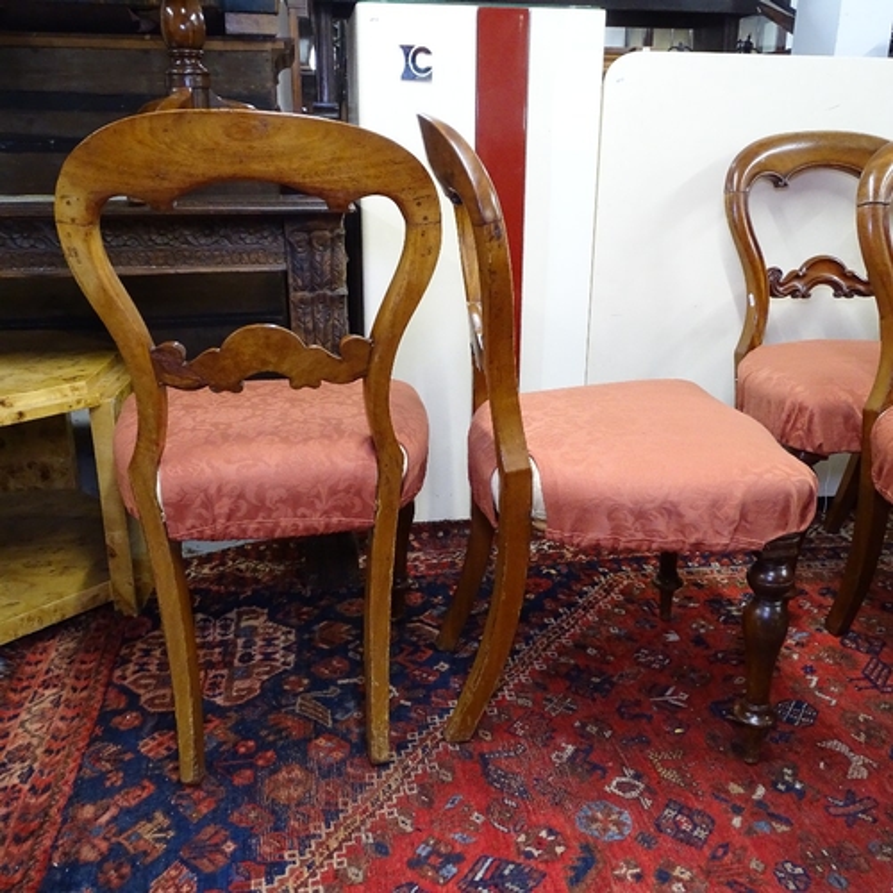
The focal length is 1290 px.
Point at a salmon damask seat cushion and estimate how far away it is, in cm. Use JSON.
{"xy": [650, 470], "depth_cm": 170.9}
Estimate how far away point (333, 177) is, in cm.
154.0
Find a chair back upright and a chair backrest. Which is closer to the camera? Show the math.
Chair back upright: pixel (486, 304), depth ≈ 166.4 cm
Chair backrest: pixel (245, 156), depth ≈ 150.9 cm
Comparison: 150.9 < 166.4
Answer: chair backrest
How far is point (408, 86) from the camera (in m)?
2.268
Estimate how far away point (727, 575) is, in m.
2.413
